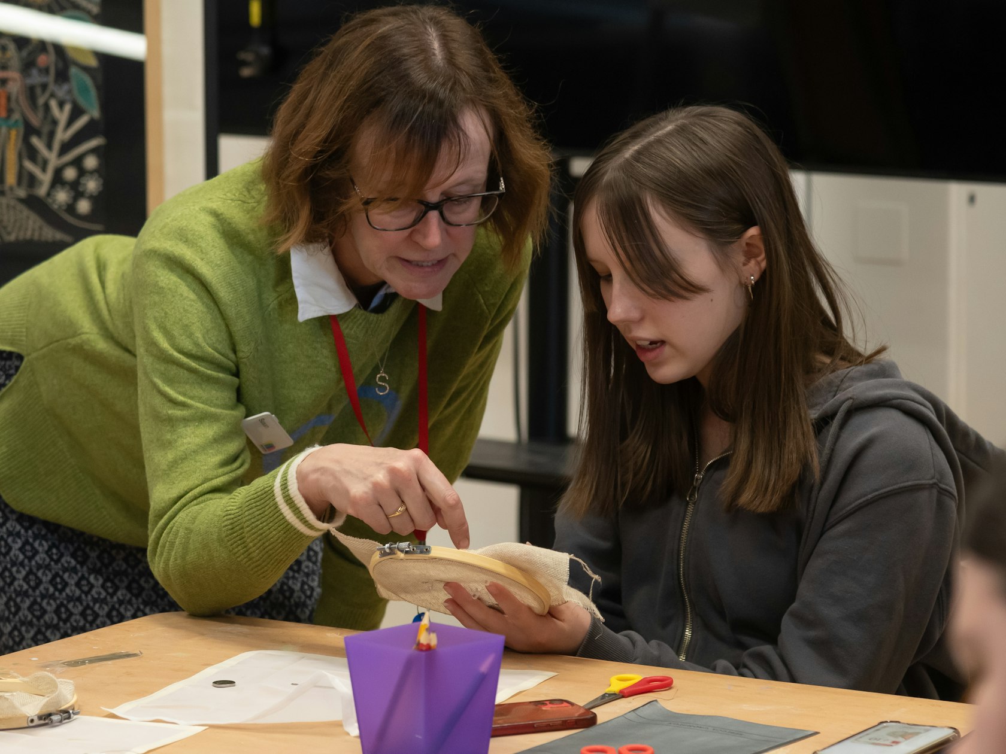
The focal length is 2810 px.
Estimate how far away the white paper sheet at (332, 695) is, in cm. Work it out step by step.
Edges: (112, 712), (553, 673)
Physical size across the view ≈ 34.0 cm
Size in the image = √((553 - 112)² + (712 - 673)²) = 443 px
Depth = focal length × physical size / size in the image = 2810 × 34.0 / 443 = 215.7 cm
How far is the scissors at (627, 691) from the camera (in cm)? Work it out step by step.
Edges: (583, 705), (673, 681)
Physical size across the view ≈ 7.0 cm
Size in the image = √((673 - 583)² + (705 - 681)²) = 93 px
Depth = focal length × physical size / size in the image = 2810 × 7.0 / 93 = 211.5 cm
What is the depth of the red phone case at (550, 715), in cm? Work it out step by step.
Edges: (492, 723), (595, 714)
Physical size across the view ≈ 7.6 cm
Size in the image = √((595 - 492)² + (723 - 714)²) = 103 px
Depth = focal length × physical size / size in the image = 2810 × 7.6 / 103 = 207.3 cm
